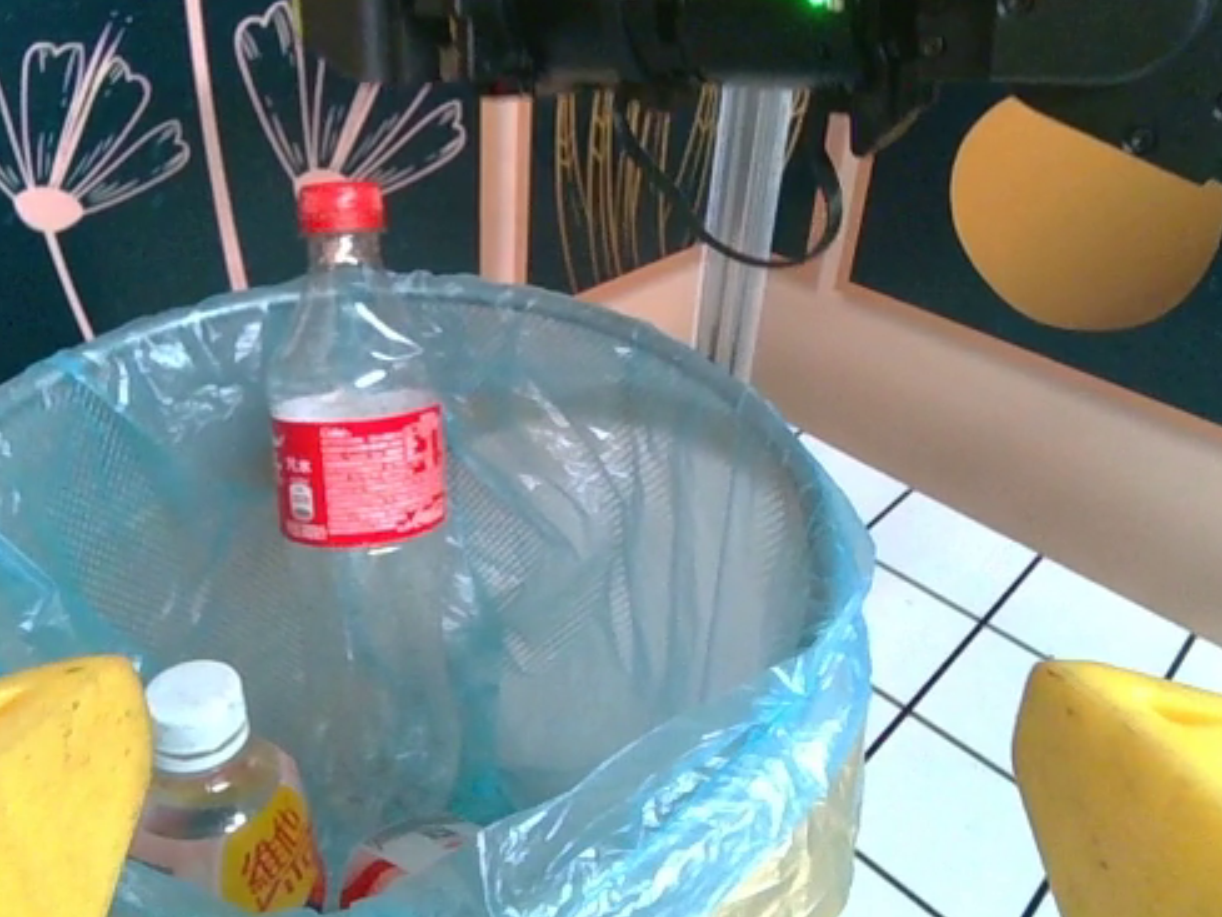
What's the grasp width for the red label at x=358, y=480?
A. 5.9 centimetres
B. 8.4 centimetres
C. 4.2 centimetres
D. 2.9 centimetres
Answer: A. 5.9 centimetres
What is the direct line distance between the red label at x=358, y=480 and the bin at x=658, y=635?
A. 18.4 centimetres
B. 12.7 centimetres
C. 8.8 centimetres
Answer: B. 12.7 centimetres
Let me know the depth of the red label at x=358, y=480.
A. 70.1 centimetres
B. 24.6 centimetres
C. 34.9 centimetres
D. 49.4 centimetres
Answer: C. 34.9 centimetres
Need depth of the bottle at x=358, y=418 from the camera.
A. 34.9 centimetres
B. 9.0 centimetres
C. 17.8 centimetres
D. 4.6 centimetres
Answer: A. 34.9 centimetres
